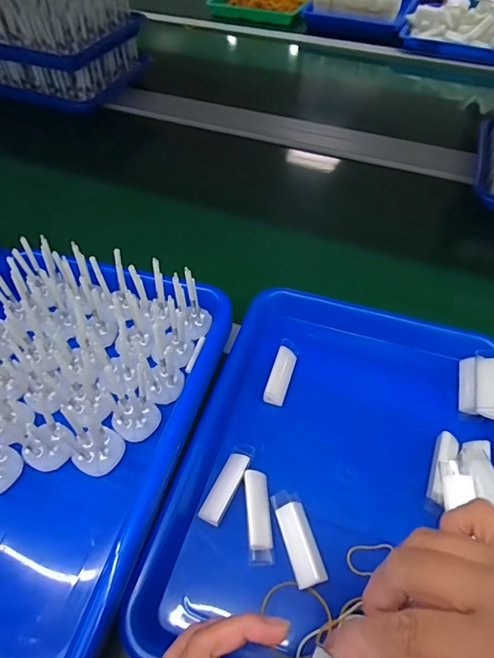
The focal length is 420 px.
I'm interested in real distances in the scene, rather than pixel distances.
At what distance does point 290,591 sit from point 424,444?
167 millimetres

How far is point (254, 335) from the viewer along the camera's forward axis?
407mm

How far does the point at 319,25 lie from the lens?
1059 millimetres

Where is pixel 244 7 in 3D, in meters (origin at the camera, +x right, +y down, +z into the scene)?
(-0.007, -0.824, 1.123)

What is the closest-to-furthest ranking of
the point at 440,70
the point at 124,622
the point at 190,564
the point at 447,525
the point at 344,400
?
the point at 447,525 < the point at 124,622 < the point at 190,564 < the point at 344,400 < the point at 440,70

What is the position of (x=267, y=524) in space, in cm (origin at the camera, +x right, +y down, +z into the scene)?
(1.5, 14.6, 30.3)

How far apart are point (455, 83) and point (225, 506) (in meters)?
1.16

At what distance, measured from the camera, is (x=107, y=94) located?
763 mm

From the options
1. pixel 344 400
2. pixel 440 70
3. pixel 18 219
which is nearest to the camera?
pixel 344 400

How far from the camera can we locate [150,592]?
0.881 feet

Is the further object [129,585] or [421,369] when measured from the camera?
[421,369]

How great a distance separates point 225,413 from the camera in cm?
35.9

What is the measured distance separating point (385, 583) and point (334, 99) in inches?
48.76

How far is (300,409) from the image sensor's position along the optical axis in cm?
38.1

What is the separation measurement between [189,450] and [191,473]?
0.058 feet

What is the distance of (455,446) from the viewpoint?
1.114 ft

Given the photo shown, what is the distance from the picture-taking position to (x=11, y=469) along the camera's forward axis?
30.3cm

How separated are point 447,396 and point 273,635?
272mm

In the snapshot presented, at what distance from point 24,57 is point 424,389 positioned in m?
0.82

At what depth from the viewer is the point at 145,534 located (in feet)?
0.91

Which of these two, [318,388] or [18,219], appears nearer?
[318,388]

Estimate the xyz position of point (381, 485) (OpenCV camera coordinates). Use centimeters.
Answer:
(11.0, 12.8, 33.4)

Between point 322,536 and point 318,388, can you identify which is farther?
point 318,388
